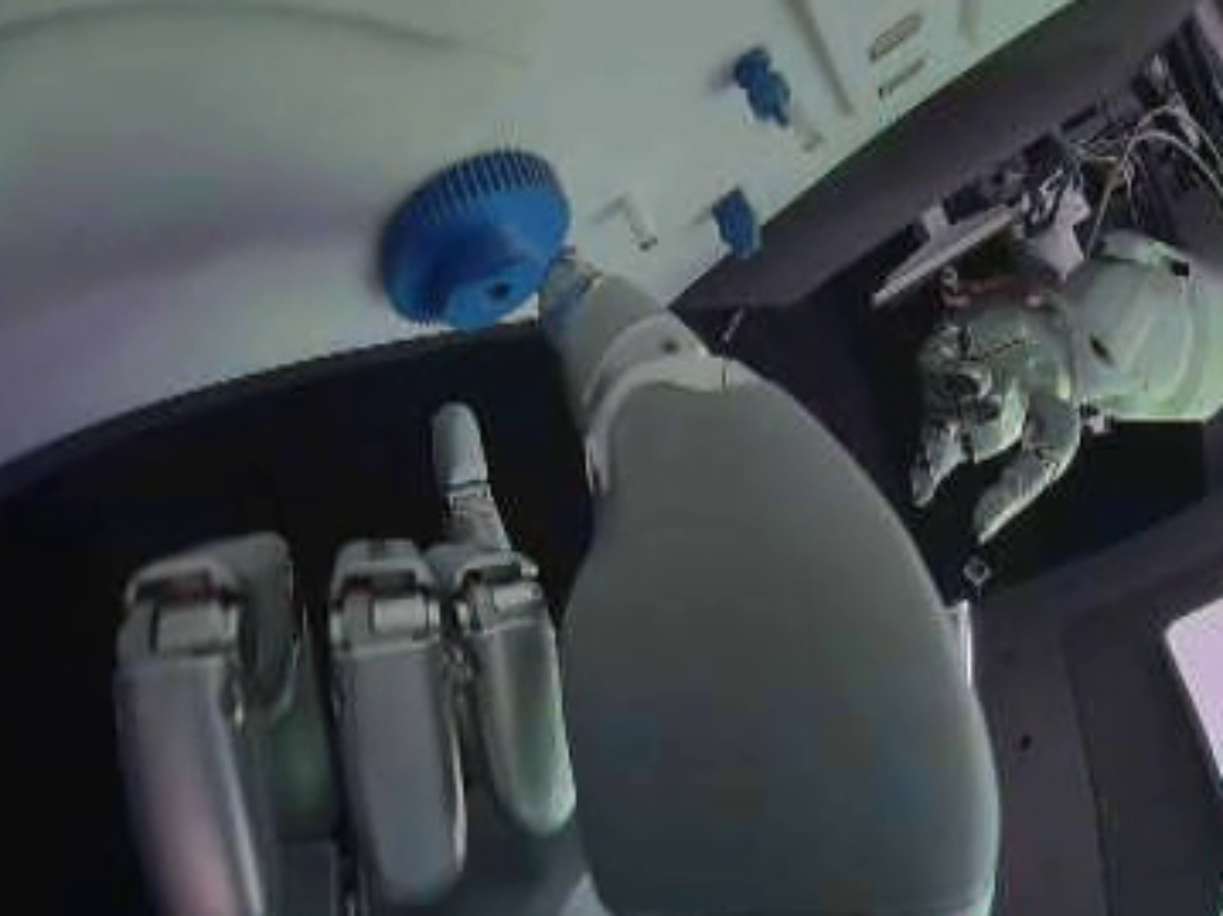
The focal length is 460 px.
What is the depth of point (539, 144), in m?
0.116
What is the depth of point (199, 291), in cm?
8.4
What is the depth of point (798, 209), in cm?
26.7
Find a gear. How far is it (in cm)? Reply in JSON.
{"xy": [482, 236], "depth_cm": 11.5}
